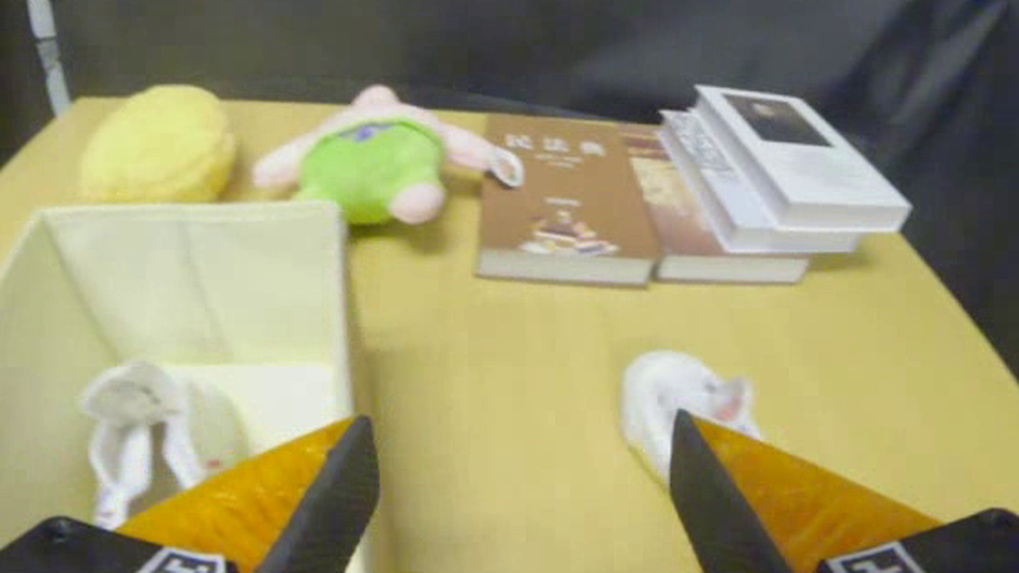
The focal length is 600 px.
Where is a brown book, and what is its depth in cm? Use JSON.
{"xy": [563, 229], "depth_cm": 54.7}
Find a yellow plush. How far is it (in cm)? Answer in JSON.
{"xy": [156, 161], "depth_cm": 48.2}
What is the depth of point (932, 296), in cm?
56.8
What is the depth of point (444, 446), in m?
0.38
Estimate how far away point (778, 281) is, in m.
0.57
